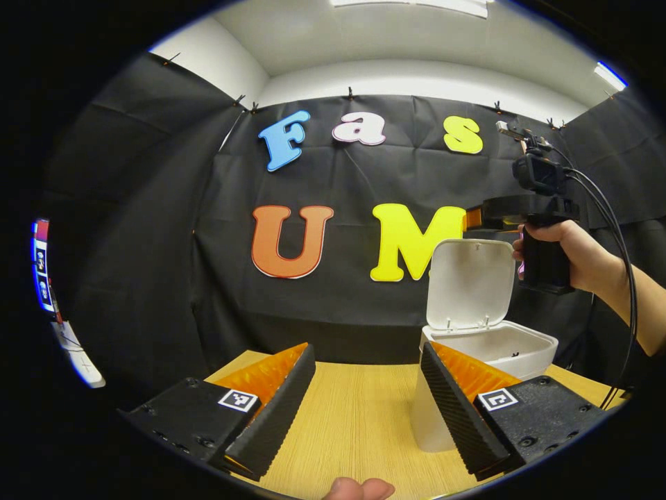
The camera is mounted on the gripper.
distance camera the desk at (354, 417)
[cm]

35.3 centimetres or so.

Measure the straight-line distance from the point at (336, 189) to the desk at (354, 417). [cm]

I get 75.7 centimetres.

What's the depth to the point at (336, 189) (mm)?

The depth is 743 millimetres.

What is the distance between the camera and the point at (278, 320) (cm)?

Approximately 68.9 centimetres.

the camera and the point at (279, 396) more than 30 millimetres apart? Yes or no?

yes

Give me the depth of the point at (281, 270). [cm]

The point at (281, 270) sits about 71.5 centimetres away.

